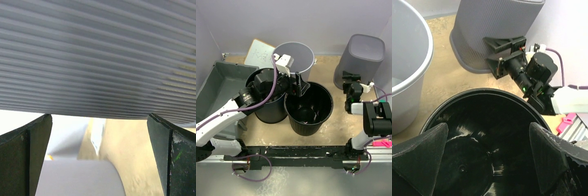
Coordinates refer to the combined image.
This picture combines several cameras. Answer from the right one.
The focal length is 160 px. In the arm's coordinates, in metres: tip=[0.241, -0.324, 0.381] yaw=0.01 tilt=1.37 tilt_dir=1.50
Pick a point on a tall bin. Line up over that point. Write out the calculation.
Tall bin: pixel (495, 28)
Spot straight below the gripper: (444, 169)
Gap right in the image ~ 0.062 m
Gap up in the image ~ 0.353 m
Image right, in the arm's axes = (cos(yaw), sin(yaw)) = (cos(0.01), sin(0.01)) = (1.000, 0.010)
Image up, in the arm's axes = (-sin(yaw), cos(yaw)) = (-0.010, 1.000)
Move = gap right * image right + gap up * image up = 0.062 * (1.000, 0.010) + 0.353 * (-0.010, 1.000) = (0.058, 0.354) m
Target = tip + move = (0.241, -0.324) + (0.058, 0.354) = (0.299, 0.030) m
Length of the move = sqrt(0.058**2 + 0.354**2) = 0.359 m
Lined up before the move (within 0.02 m)? 0.359 >= 0.02, so no
